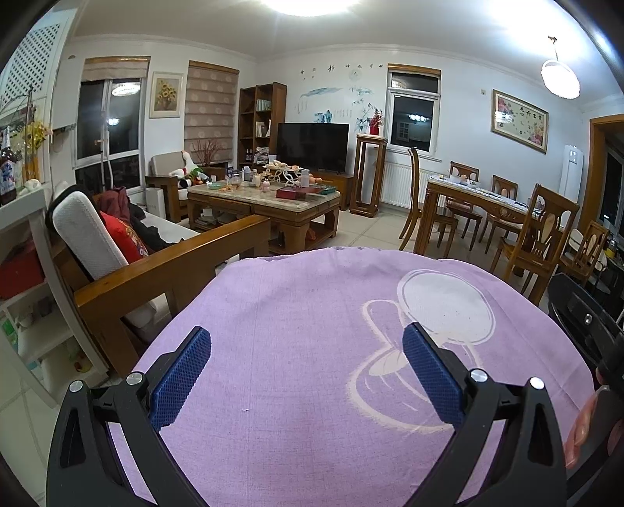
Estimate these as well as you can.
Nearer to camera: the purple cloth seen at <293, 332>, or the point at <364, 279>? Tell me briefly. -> The closer one is the purple cloth seen at <293, 332>.
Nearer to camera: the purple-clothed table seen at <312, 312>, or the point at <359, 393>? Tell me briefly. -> The closer one is the point at <359, 393>.
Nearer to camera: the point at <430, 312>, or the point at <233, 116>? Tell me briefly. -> The closer one is the point at <430, 312>.
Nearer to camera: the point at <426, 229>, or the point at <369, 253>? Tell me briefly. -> The closer one is the point at <369, 253>.
